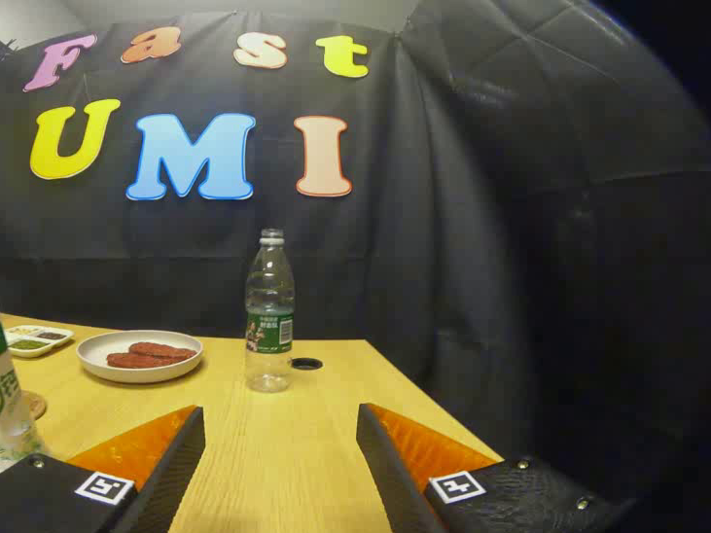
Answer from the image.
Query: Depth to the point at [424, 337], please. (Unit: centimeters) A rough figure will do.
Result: 83cm
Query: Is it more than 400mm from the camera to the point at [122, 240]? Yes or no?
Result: Yes
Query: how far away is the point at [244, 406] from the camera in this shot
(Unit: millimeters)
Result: 310mm
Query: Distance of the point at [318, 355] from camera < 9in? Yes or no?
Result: No
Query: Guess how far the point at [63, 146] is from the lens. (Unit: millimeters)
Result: 614mm
